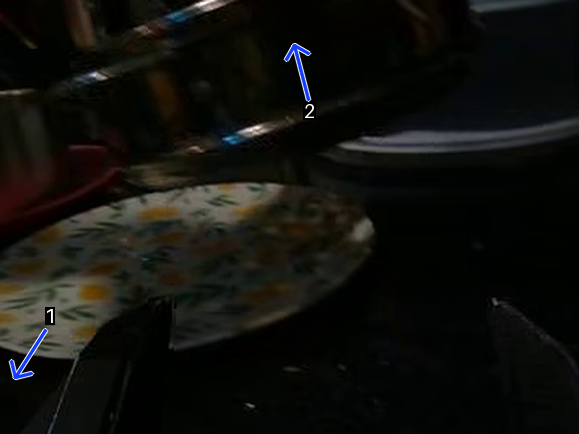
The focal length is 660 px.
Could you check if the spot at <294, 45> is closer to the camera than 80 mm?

nope

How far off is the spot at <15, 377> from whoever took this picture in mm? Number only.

241

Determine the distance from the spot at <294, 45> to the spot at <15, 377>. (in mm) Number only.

157

